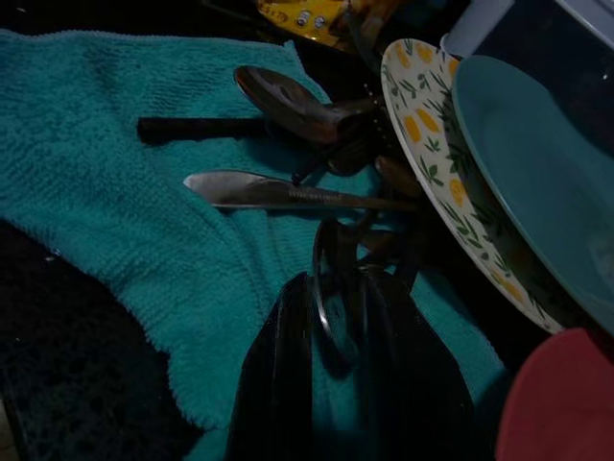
Along the viewing direction, how far away is the surface at (241, 189) in inches? Reply in plain English. 5.8 inches or so.
Which sits in front relative to the camera, the surface at (82, 279) or the surface at (175, 63)? Reply in plain English. That's the surface at (82, 279).
Say the depth of the surface at (147, 361). [inches] Reply in plain English. Maybe 4.2 inches.
How far into the scene is the surface at (413, 259), counting from the camera in inches? Reply in plain English. 6.4 inches, roughly.
Say whether the surface at (174, 339) sits closer to the lens than the surface at (436, 187) does. True or false? true
